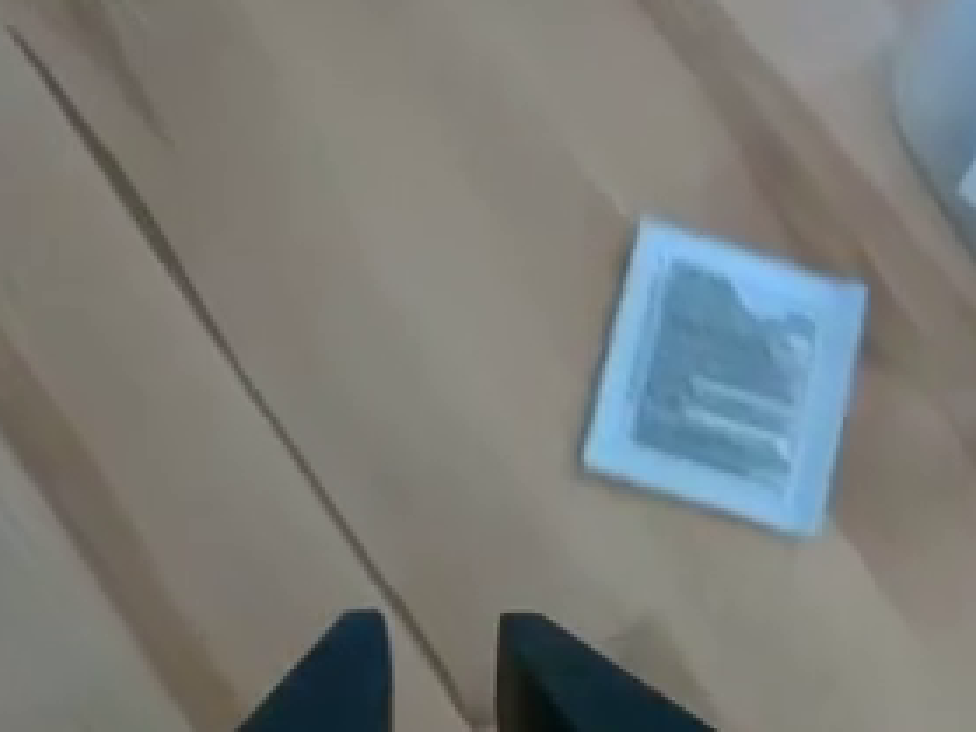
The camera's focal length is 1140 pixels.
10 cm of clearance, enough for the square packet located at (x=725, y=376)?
Yes
